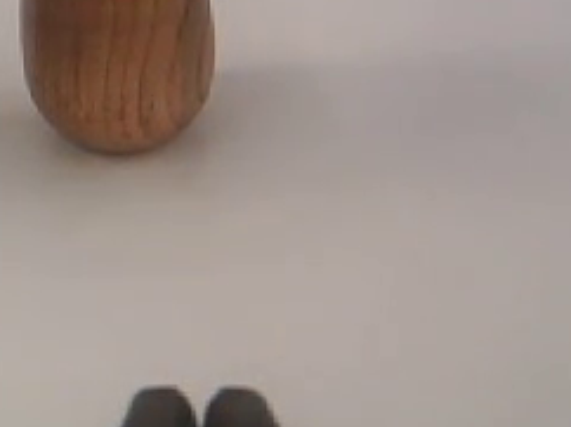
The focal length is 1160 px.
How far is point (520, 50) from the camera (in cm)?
55.5
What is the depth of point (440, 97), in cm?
51.9
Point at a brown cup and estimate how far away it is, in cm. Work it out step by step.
Pixel: (116, 29)
Opposite edges: (22, 31), (211, 31)
Apparent size = 211 - 22 = 189 px
True size ≈ 7.5 cm
Distance from the camera = focal length × true size / apparent size = 1160 × 7.5 / 189 = 46.0 cm
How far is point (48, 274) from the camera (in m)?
0.420
